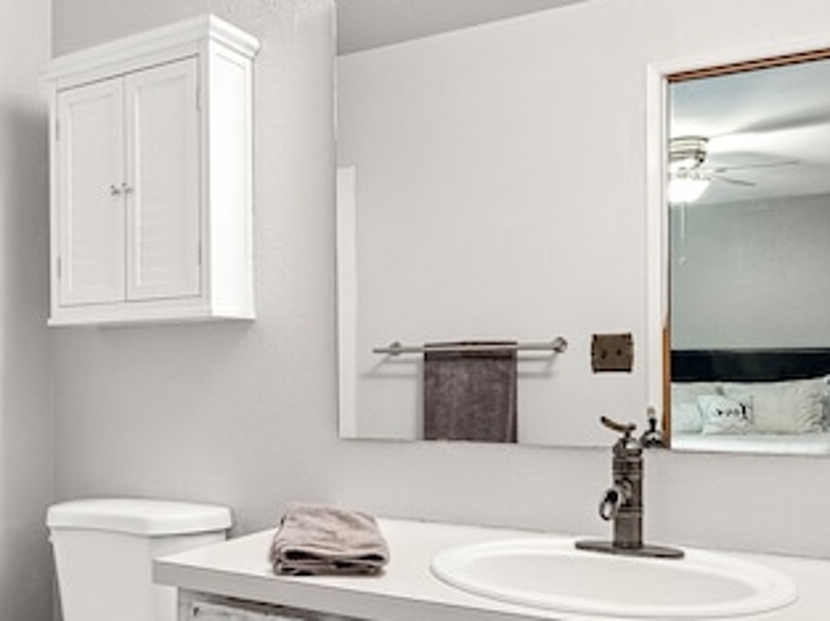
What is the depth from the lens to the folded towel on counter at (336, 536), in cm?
143.6
